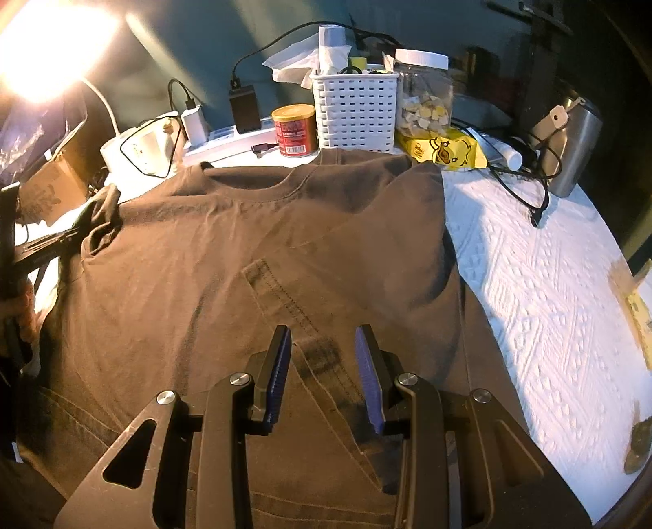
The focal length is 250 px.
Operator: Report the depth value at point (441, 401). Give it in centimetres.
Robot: 6.5 cm
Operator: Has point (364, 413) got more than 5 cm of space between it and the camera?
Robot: yes
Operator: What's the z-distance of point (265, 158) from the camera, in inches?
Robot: 12.6 in
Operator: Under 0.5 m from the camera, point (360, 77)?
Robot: yes
